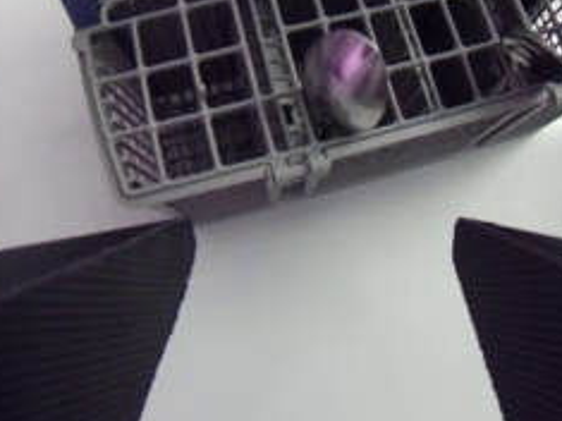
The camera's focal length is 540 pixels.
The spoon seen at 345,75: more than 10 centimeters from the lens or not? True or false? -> true
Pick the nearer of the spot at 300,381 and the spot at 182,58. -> the spot at 182,58
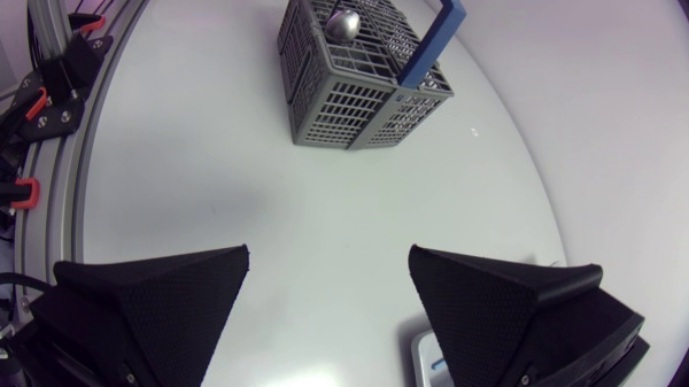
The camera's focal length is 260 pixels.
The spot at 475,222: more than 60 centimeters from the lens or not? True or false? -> false
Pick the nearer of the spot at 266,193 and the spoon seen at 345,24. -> the spoon seen at 345,24
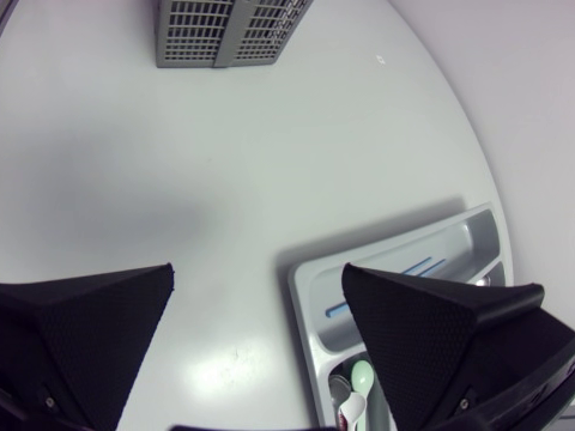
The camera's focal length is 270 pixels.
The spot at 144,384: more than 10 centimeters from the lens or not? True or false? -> true
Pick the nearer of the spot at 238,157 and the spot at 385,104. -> the spot at 238,157
